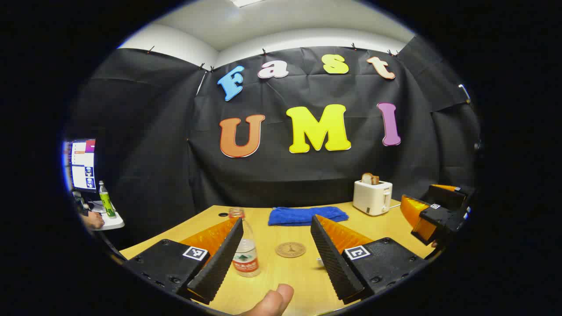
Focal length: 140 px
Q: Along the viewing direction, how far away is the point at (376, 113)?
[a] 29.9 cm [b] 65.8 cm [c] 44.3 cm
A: [b]
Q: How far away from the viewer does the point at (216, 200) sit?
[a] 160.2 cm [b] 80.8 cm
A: [b]
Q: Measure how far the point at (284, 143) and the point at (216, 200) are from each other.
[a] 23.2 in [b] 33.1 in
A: [a]
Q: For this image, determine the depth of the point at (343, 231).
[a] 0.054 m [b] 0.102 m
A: [b]
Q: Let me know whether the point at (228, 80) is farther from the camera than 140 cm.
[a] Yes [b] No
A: [b]
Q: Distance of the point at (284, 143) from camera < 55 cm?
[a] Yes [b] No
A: [b]
